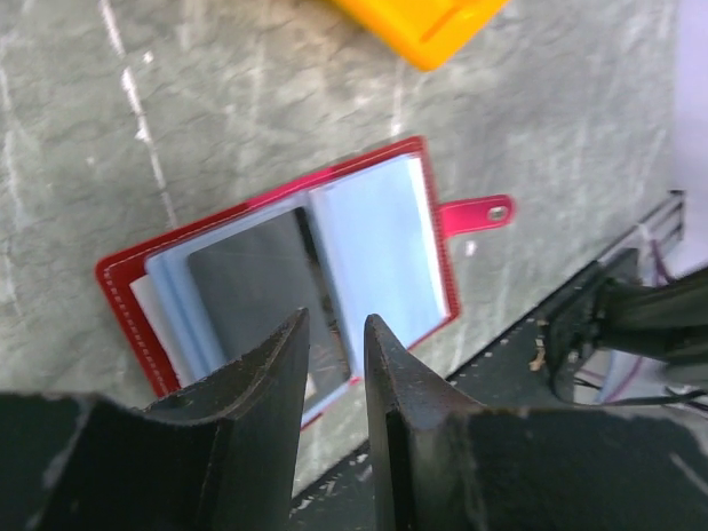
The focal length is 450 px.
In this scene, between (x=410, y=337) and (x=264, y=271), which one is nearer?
(x=264, y=271)

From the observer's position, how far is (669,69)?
1.630ft

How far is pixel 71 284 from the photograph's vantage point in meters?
0.140

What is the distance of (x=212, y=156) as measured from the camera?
6.50 inches

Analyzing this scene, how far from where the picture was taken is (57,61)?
131mm

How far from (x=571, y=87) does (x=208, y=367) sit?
0.337m

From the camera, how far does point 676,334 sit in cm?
34.8

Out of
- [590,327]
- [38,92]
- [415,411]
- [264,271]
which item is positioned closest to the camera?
[415,411]

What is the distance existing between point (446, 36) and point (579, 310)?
11.27 inches

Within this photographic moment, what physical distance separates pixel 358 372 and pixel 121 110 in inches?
5.78

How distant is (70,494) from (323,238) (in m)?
0.164

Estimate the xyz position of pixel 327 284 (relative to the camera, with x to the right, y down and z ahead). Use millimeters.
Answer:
(-12, 8, 197)

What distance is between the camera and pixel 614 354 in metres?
0.478

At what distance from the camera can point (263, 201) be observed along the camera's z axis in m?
0.180

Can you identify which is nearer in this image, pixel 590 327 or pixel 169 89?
pixel 169 89

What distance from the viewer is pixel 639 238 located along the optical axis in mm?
488

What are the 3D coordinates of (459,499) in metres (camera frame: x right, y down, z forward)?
(0.008, 0.018, 0.035)

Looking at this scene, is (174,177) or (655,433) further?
(174,177)

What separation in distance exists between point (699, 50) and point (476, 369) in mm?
501

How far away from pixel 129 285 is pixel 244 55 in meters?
0.094

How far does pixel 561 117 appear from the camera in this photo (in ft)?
1.120

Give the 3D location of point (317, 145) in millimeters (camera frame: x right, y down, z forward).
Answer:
(-16, -52, 196)

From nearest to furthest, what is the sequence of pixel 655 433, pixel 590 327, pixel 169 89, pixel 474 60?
pixel 655 433 → pixel 169 89 → pixel 474 60 → pixel 590 327
